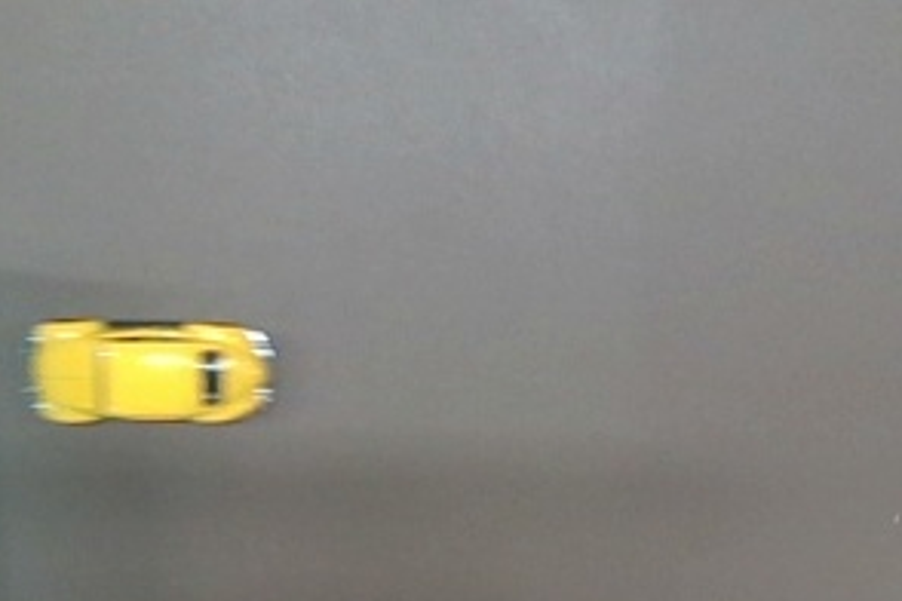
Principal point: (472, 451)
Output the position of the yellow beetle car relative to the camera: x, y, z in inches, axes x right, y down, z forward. (-6.7, -1.5, 21.4)
